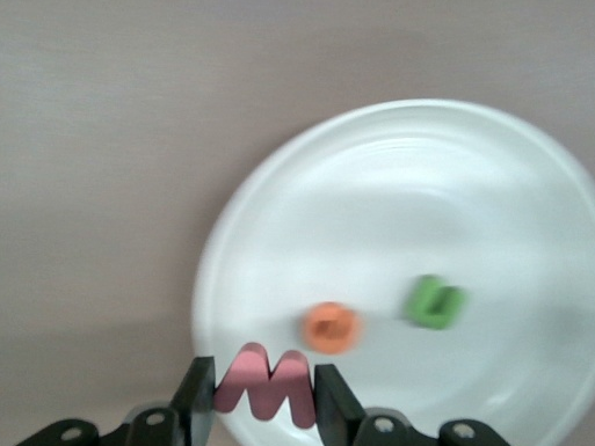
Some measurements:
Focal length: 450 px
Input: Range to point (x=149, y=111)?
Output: approximately 8.2 inches
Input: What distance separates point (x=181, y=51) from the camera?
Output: approximately 8.1 inches
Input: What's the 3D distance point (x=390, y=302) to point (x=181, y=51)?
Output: approximately 6.2 inches
